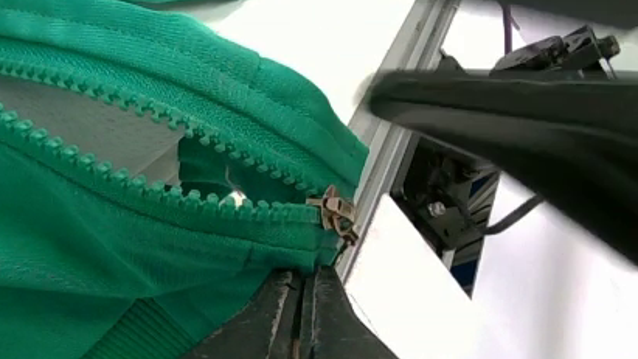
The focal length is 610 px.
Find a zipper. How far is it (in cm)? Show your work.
Location: (331, 212)
Edge pixels: (84, 174), (112, 88)
Size in pixels = sqrt((112 - 84)^2 + (174 - 88)^2) = 90 px
Actual size ≈ 1.9 cm
Distance = focal length * actual size / size in pixels = 610 * 1.9 / 90 = 12.9 cm
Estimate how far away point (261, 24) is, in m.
0.397
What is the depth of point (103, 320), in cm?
15.8
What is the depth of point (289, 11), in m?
0.424
